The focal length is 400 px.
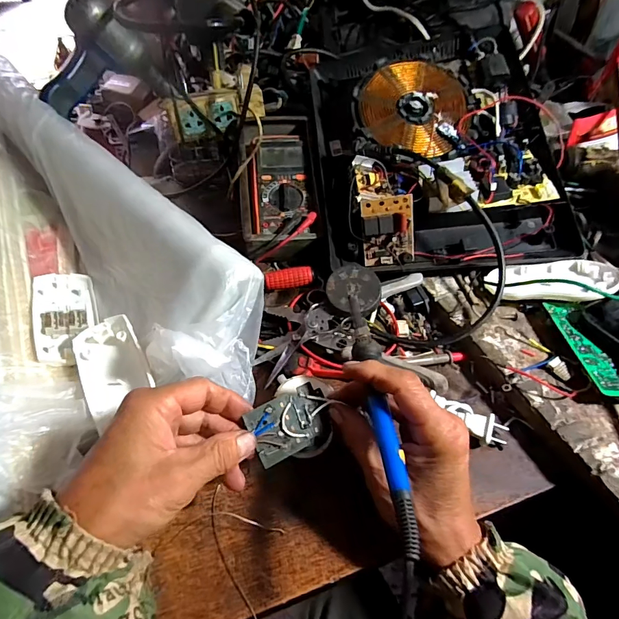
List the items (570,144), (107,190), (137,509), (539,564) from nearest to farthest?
(137,509), (539,564), (107,190), (570,144)

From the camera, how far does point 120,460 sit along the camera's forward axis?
23.0 cm

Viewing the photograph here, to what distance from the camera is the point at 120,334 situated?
1.158 ft

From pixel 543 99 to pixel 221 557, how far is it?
685 millimetres

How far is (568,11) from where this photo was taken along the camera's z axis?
2.034 ft

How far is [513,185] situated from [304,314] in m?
0.292

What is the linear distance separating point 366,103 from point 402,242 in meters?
0.200

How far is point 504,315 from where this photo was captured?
1.405ft

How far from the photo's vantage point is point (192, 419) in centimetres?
28.7

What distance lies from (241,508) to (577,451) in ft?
0.897

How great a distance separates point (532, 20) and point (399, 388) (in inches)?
26.86

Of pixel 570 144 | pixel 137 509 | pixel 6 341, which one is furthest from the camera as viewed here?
pixel 570 144

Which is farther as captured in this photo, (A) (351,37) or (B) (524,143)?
(A) (351,37)

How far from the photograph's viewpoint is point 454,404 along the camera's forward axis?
362mm

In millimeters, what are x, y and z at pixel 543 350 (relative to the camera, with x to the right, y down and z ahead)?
(229, 40, 397)

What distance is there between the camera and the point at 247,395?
13.68 inches

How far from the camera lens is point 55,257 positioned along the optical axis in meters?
0.427

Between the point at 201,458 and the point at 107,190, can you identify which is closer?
the point at 201,458

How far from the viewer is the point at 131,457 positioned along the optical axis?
23.2 cm

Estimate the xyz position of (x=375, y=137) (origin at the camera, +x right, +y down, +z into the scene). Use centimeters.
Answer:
(8.4, -21.9, 50.8)

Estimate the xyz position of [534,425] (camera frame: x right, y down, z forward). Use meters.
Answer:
(0.199, 0.102, 0.359)

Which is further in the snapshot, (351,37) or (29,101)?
(351,37)

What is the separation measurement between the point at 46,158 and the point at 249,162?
0.229 meters
